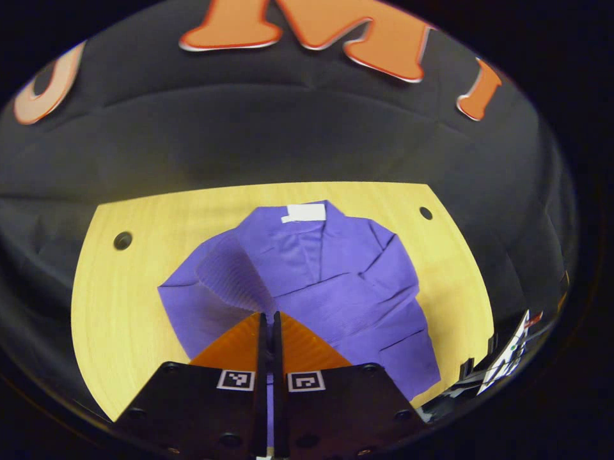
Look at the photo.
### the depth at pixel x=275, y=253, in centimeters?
Looks like 43.0 cm.

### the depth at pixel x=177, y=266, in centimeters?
Looks like 36.6 cm.

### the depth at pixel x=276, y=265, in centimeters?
Looks like 41.4 cm.

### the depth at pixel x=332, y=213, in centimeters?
Looks like 51.4 cm.

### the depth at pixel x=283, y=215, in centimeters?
Looks like 48.9 cm.

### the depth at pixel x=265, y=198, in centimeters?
Looks like 51.2 cm.

